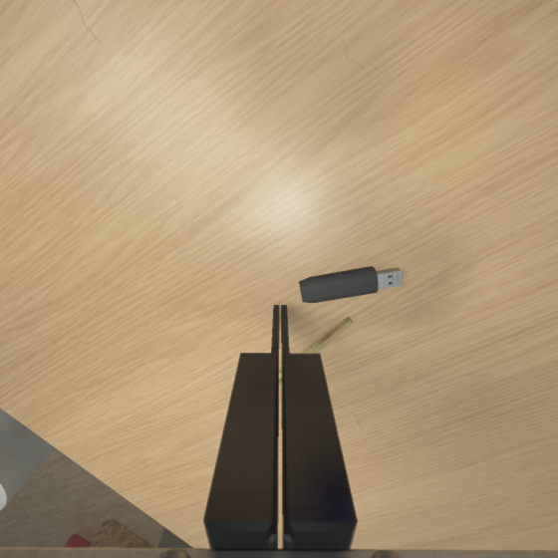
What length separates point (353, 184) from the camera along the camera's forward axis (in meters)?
0.111

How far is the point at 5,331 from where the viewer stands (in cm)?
14.9

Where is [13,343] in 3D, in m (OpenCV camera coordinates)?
(-0.168, 0.041, 0.152)

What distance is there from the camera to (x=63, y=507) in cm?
153.5

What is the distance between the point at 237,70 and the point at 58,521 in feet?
8.853

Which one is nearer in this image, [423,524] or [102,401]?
[102,401]

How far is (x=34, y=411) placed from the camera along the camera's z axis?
0.175m

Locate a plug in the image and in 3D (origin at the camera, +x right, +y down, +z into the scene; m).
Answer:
[348, 284], at (0.034, 0.003, 0.118)

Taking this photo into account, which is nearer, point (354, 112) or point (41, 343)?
point (354, 112)

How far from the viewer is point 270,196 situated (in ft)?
0.374

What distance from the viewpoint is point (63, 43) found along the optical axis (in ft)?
0.311

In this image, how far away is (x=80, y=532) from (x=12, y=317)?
8.460ft

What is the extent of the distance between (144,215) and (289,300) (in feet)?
0.281

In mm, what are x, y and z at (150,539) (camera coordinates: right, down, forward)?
(-880, 1791, 1652)

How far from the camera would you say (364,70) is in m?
0.095

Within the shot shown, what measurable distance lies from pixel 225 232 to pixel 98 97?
75mm

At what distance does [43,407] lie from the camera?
0.173 m

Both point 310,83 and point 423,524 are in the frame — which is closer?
point 310,83
